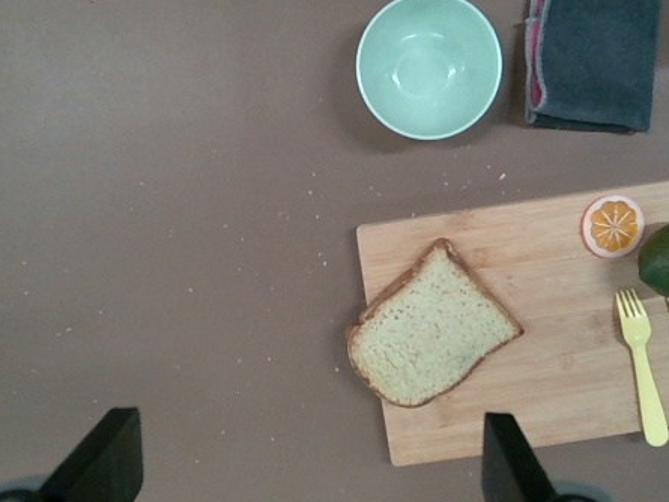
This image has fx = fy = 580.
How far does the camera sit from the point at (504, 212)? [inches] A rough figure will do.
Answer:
approximately 21 inches
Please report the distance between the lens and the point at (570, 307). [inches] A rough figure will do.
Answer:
approximately 21 inches
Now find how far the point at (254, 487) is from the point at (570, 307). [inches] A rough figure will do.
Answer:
approximately 14 inches
